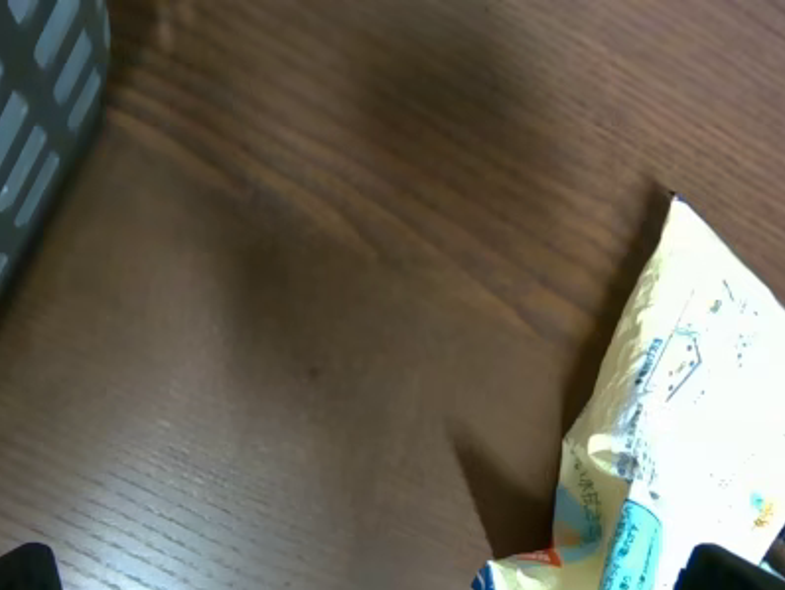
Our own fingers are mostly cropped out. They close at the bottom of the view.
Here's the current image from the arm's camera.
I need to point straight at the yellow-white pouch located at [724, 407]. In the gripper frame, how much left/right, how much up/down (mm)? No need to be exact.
Shift 142 millimetres to the right and 55 millimetres down.
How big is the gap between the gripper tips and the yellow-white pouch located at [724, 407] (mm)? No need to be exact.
It's 210 millimetres.
